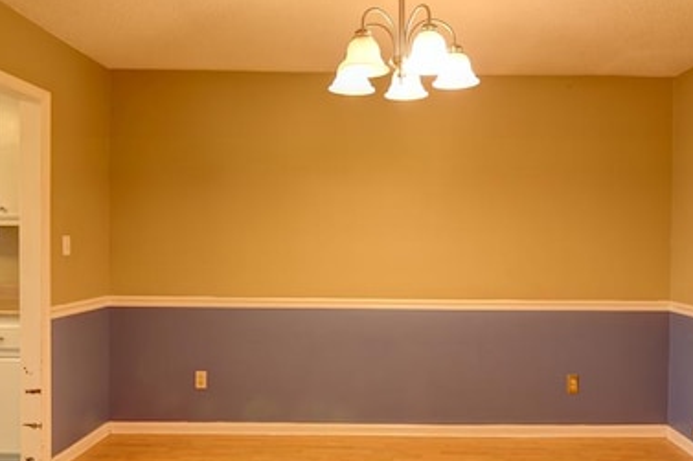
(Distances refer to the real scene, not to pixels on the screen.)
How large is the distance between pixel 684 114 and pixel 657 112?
0.20 metres

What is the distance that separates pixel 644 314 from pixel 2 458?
13.7 feet

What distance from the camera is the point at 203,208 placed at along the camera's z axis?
14.0 ft

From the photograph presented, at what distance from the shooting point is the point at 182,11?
3156 millimetres

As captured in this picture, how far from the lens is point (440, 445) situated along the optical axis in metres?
3.94

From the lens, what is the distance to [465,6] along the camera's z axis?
9.57 feet

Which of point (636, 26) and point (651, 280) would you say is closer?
point (636, 26)

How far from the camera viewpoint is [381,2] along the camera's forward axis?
2897 mm

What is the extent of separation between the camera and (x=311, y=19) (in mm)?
3180

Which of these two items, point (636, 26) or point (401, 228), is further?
point (401, 228)

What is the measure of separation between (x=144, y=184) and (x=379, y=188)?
5.35 feet

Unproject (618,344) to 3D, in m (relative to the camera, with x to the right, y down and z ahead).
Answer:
(1.90, 0.79, 4.04)

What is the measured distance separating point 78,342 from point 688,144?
13.6 feet

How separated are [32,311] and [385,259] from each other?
2.14 m

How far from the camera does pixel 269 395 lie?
13.8 feet

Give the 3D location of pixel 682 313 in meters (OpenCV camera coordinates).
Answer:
(2.25, 0.55, 3.86)

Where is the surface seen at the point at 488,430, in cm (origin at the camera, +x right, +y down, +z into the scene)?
(98, 138, 408)

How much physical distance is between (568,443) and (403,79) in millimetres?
2932

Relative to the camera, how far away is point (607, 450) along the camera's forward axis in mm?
3768

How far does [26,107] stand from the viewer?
3.54 metres
